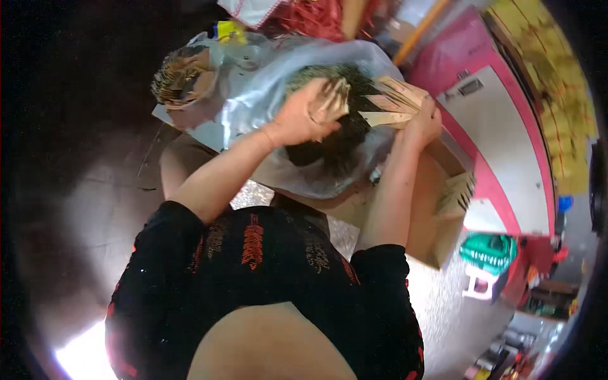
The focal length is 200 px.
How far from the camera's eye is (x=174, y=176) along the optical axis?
34.2 centimetres

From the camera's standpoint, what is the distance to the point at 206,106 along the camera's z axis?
39.3cm

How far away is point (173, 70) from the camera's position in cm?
29.1

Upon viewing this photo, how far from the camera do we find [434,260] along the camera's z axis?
0.496 m

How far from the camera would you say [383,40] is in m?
0.617

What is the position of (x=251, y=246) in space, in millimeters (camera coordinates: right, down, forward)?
(-69, 71, 220)

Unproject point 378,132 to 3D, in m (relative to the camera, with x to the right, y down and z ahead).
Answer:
(0.158, -0.127, 0.411)

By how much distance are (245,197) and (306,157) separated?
62.7 centimetres

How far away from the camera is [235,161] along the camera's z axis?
0.264 metres

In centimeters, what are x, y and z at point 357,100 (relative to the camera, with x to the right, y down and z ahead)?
(11.4, -20.7, 41.8)

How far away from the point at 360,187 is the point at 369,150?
95 millimetres

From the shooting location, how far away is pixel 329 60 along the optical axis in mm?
382

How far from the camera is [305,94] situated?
0.254 metres

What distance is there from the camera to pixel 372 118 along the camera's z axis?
290 millimetres
